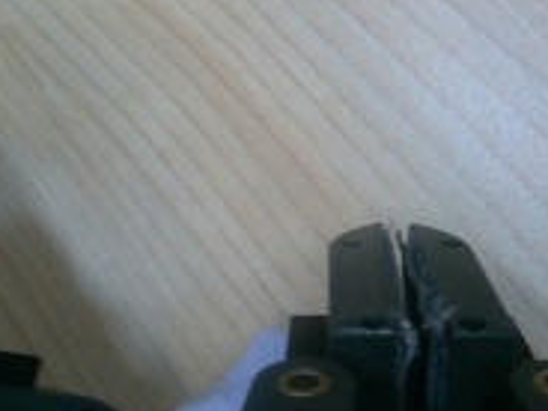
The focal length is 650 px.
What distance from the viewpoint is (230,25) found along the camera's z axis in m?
0.148

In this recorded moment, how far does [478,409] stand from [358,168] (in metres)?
0.065

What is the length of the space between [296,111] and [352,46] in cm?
1.9

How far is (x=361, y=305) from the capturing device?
8.0 centimetres

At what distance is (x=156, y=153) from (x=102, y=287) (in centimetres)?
3.0

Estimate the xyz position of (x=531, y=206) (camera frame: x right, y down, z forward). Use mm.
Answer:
(49, 0, 120)

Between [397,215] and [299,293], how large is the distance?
0.024 metres

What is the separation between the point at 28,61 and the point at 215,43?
0.148 feet

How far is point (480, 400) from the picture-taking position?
0.240 ft

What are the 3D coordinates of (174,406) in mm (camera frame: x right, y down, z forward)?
(-19, 38, 122)

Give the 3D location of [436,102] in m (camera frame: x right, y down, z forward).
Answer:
(0.033, -0.021, 0.131)

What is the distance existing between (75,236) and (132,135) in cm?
2.5

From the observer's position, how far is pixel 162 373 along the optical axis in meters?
0.125

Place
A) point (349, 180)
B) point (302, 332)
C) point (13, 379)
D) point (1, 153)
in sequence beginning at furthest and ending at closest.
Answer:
point (1, 153) > point (349, 180) > point (13, 379) > point (302, 332)

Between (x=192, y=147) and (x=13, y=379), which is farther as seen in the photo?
(x=192, y=147)

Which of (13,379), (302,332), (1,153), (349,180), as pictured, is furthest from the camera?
(1,153)

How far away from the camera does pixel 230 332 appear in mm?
125

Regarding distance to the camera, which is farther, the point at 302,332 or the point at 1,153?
the point at 1,153

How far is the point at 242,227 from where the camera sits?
0.131 m

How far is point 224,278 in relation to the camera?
12.9 centimetres

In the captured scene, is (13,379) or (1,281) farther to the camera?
(1,281)

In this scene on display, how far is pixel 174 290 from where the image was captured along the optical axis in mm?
130

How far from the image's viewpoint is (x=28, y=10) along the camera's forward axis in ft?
0.532
